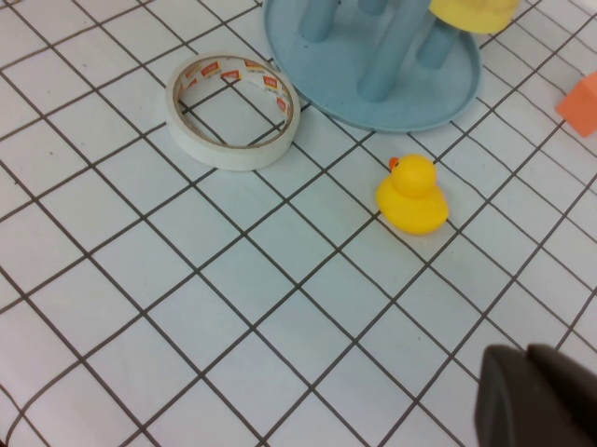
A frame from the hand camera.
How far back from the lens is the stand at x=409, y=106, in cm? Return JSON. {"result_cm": 43.5}
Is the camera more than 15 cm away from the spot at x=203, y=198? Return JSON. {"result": true}
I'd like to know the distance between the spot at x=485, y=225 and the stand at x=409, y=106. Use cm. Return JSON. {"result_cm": 10.9}
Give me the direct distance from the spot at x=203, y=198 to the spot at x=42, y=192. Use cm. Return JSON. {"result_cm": 9.4}
